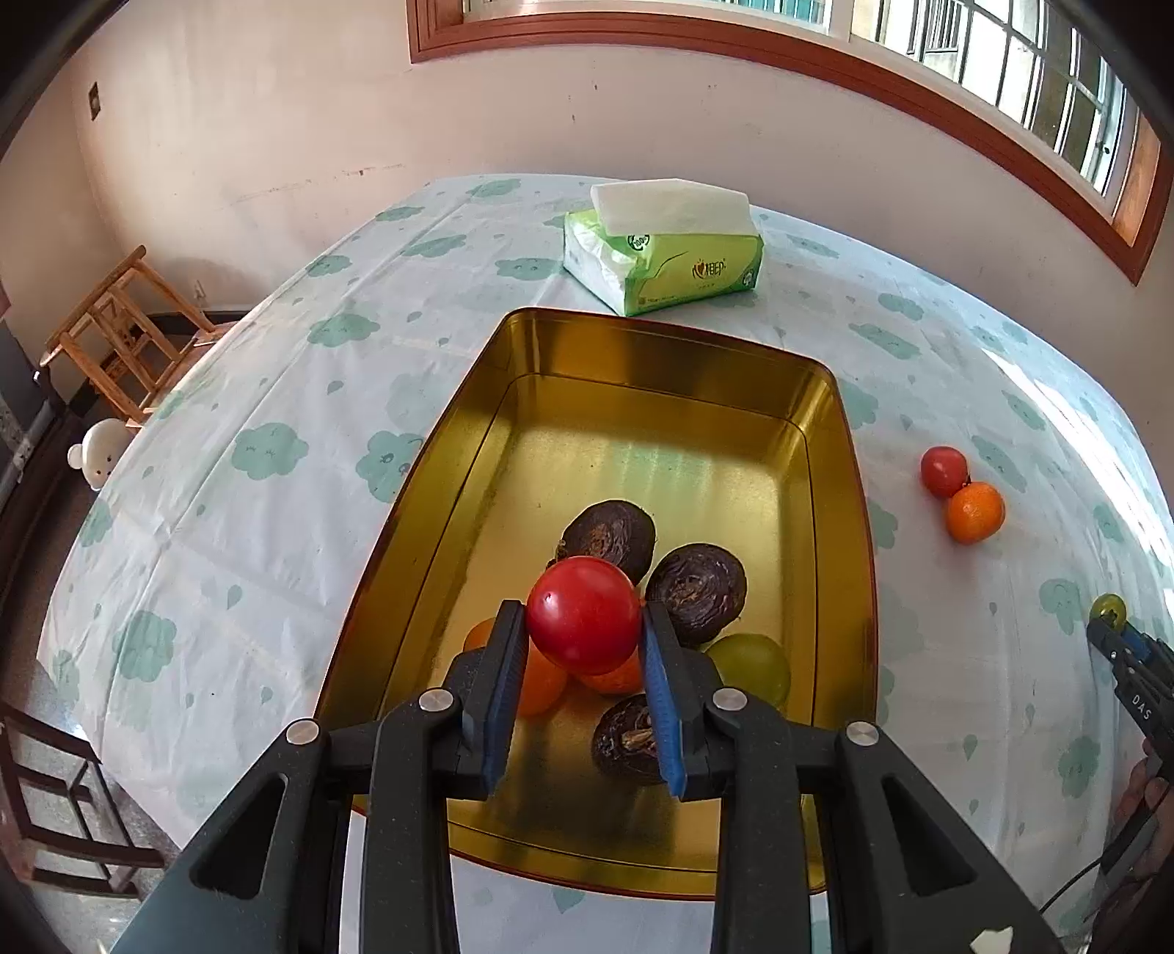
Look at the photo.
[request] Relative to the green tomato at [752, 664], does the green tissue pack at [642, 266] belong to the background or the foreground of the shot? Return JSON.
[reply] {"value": "the background"}
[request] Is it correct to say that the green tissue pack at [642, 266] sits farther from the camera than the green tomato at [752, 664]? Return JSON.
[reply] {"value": "yes"}
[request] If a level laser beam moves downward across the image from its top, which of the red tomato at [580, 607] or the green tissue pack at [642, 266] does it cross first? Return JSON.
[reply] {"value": "the green tissue pack"}
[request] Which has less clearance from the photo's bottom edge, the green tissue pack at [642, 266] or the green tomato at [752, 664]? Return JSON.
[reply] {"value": "the green tomato"}
